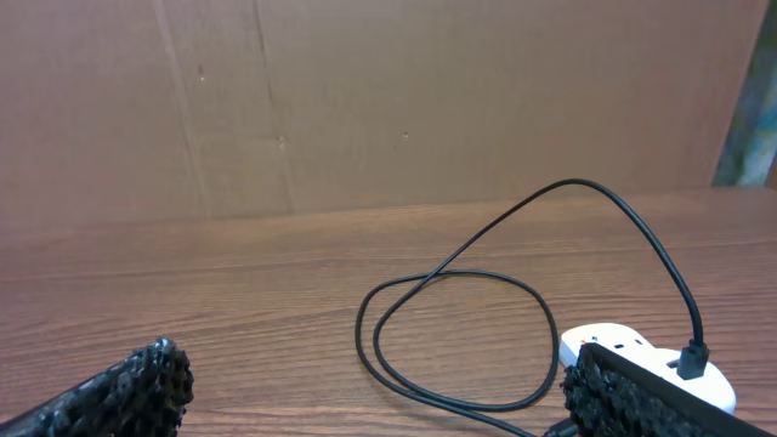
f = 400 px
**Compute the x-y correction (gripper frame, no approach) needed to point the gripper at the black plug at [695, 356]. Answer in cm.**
right 18.3, then down 10.0

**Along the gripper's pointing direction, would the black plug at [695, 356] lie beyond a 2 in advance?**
yes

